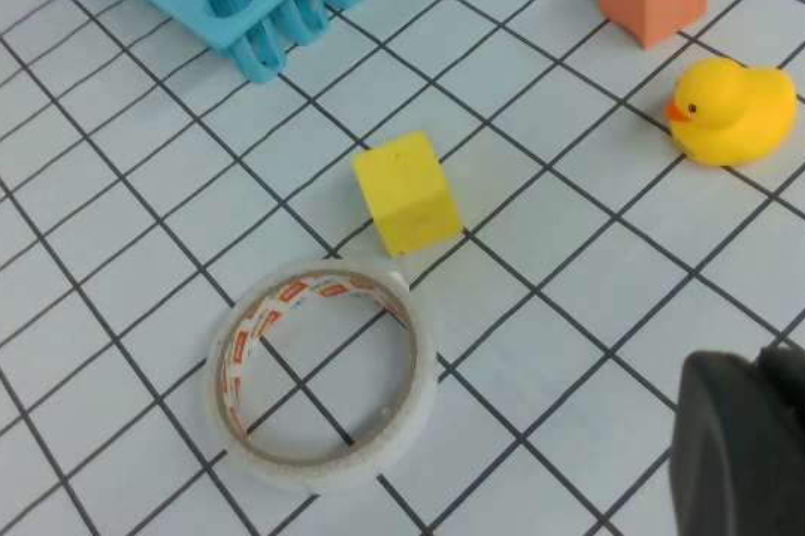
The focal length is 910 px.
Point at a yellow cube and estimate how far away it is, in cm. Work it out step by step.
Location: (402, 178)
Endpoints: (388, 144), (428, 244)
Apparent size = sqrt((428 - 388)^2 + (244 - 144)^2) = 108 px
Real size: about 4.6 cm
Depth = focal length * real size / apparent size = 910 * 4.6 / 108 = 38.8 cm
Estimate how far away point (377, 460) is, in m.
0.331
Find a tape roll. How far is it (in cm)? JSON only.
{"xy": [283, 293], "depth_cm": 38.2}
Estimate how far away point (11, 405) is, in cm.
39.2
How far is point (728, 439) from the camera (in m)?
0.091
